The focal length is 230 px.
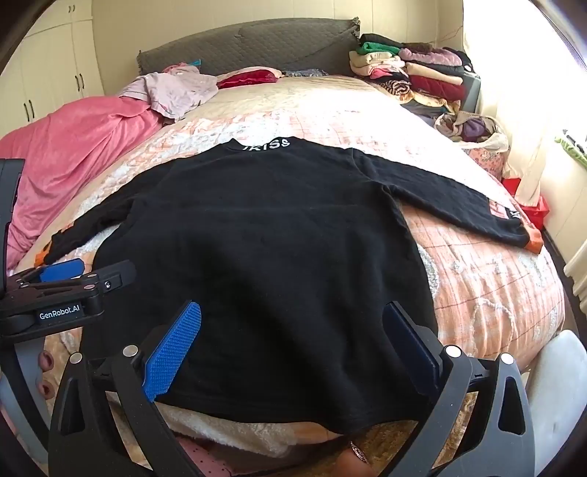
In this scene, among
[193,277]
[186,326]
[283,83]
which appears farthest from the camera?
[283,83]

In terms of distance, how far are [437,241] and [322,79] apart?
59.82 inches

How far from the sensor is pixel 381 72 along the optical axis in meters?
1.199

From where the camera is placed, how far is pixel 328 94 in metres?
0.875

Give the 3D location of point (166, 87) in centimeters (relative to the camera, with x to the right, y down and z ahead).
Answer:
(-59.2, -72.2, 75.8)

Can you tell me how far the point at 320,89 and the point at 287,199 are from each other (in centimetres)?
100.4

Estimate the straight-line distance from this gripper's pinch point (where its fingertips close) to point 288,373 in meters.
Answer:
0.079

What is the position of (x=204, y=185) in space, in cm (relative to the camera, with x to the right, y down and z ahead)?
(-14.2, -9.0, 34.2)

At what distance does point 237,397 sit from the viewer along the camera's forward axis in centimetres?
15.3

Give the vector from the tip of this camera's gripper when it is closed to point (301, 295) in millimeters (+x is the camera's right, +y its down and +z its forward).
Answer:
(8, 13, 71)

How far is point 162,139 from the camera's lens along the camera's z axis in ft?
1.925

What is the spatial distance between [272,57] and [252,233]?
6.674 ft

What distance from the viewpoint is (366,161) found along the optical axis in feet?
1.187

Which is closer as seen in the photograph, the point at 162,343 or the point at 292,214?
the point at 162,343

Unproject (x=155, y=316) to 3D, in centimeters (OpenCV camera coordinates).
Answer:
(-14.1, 7.8, 19.3)

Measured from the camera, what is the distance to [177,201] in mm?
316

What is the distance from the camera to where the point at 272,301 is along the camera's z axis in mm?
189

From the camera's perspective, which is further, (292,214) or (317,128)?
(317,128)

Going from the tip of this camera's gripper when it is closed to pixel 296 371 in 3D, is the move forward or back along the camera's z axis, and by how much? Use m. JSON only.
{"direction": "forward", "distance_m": 0.032}

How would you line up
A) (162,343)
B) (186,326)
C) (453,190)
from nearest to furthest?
(162,343)
(186,326)
(453,190)

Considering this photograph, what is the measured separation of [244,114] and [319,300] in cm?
68.6

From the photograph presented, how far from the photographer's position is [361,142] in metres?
0.452

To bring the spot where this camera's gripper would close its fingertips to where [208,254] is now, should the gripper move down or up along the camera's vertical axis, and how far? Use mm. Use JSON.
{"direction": "up", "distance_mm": 23}

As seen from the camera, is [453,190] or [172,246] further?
[453,190]

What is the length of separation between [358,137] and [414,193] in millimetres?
246

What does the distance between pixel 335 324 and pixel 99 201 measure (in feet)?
1.756

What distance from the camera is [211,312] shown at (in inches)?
7.70
